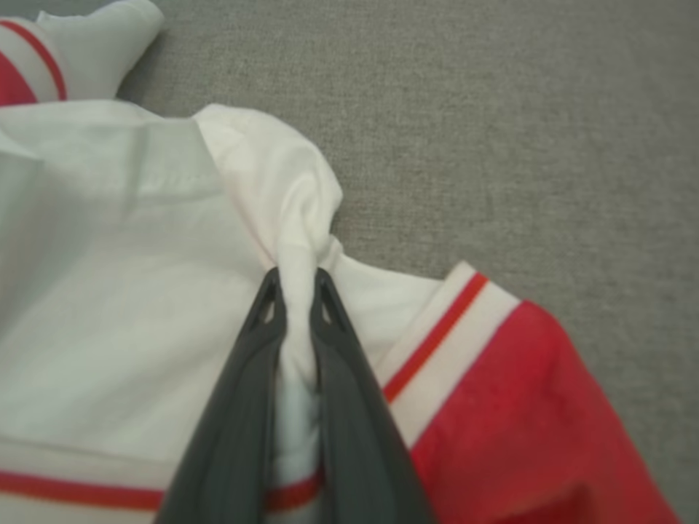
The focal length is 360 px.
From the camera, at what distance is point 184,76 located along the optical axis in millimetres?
130

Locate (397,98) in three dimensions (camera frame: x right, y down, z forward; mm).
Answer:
(16, -57, 127)

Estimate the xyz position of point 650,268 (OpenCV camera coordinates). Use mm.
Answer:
(80, 2, 103)

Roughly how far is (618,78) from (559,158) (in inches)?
2.04

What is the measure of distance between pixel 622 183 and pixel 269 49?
132mm

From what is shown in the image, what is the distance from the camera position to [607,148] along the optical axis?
12.1cm

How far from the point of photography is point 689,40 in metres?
0.154

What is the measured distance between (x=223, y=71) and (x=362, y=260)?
96mm

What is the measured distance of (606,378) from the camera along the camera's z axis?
0.091 m

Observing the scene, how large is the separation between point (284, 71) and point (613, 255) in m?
0.123

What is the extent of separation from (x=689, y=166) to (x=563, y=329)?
7.5 centimetres

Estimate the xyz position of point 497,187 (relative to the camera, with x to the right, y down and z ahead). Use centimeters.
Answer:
(4.4, -2.2, 11.2)

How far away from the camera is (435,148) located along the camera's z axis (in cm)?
11.7

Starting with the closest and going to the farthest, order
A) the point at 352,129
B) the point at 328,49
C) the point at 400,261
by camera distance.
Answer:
the point at 400,261
the point at 352,129
the point at 328,49

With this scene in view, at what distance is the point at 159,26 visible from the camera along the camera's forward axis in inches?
5.62

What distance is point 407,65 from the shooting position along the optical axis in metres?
0.136

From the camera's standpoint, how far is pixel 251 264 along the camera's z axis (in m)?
0.099

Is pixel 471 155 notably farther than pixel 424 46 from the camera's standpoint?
No

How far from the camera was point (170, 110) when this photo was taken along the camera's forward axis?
0.397ft

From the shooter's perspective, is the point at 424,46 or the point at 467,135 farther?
the point at 424,46

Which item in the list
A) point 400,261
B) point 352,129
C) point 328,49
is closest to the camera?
point 400,261
